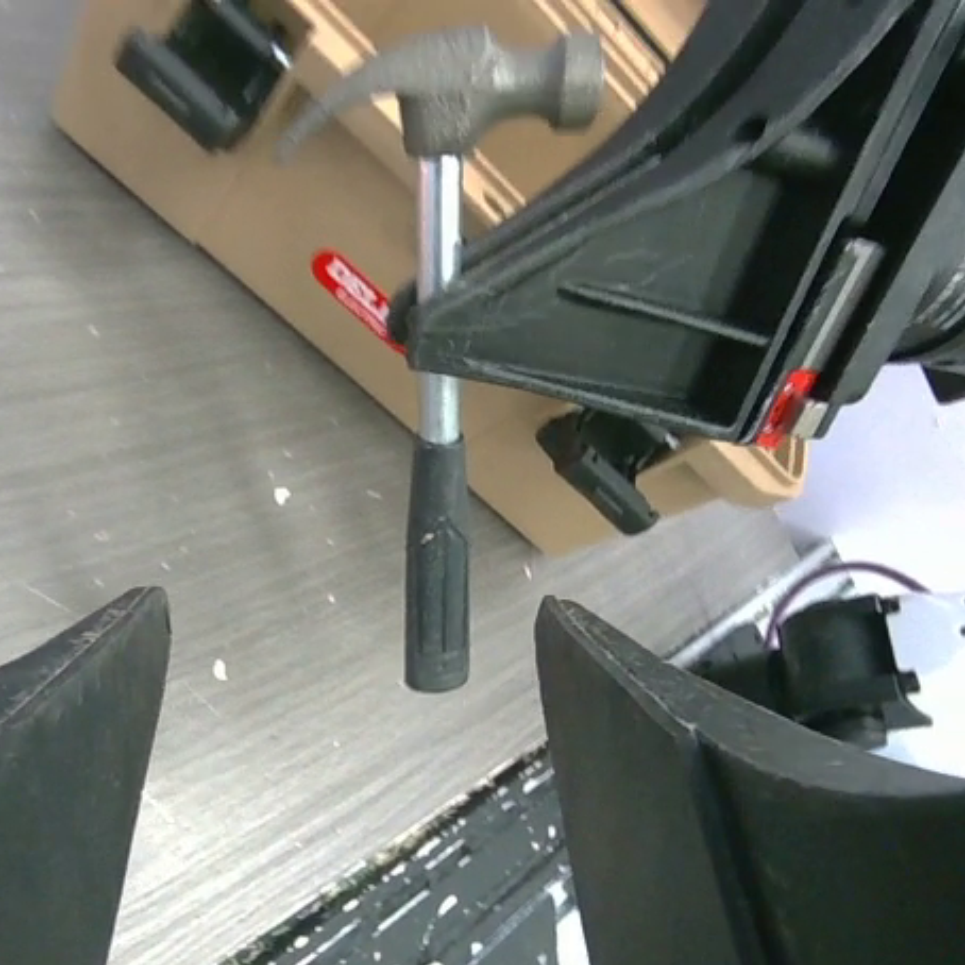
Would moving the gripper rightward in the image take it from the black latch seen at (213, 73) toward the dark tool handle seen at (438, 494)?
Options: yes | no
yes

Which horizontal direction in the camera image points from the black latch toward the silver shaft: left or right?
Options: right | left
right

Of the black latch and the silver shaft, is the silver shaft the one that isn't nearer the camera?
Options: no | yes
no

